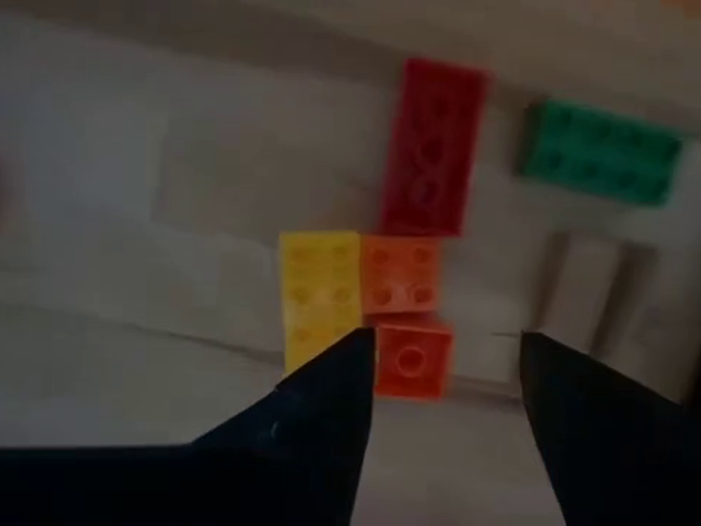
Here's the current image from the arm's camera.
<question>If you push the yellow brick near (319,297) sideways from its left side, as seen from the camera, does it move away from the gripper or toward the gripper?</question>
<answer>toward the gripper</answer>
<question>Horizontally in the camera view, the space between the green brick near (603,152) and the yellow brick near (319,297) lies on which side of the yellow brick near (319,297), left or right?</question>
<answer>right</answer>
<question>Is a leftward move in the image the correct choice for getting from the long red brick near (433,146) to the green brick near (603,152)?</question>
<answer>no</answer>
